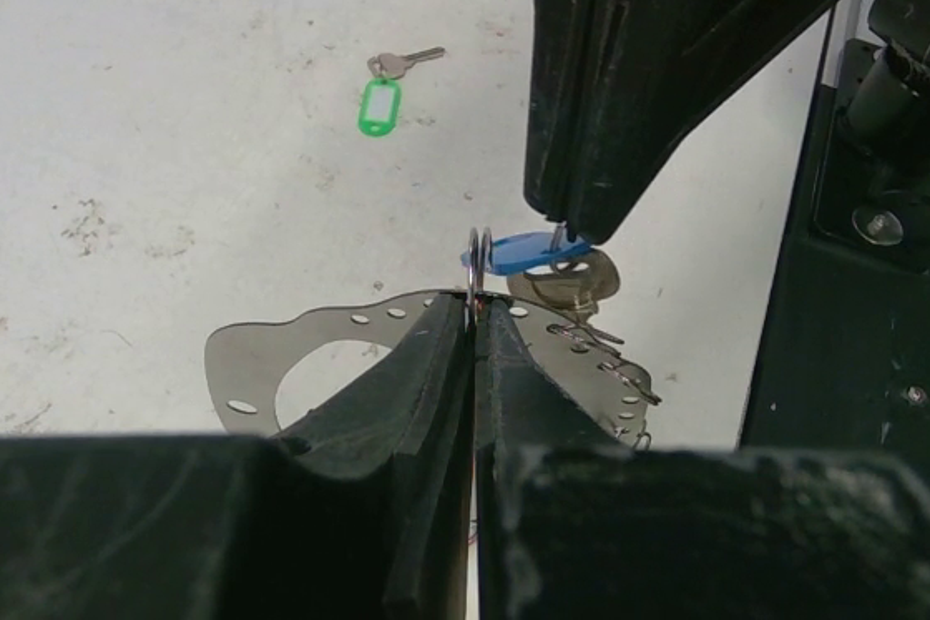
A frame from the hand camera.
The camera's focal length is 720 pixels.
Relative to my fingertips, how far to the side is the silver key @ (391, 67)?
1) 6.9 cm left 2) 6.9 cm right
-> 1
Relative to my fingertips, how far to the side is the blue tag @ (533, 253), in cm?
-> 1.3 cm right
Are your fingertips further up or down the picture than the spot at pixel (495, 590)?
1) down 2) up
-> 2
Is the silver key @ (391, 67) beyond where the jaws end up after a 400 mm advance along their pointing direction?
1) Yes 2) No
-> 2
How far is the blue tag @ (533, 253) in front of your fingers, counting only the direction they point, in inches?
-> 0.4 in
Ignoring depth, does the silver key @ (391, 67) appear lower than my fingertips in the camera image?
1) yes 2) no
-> 2
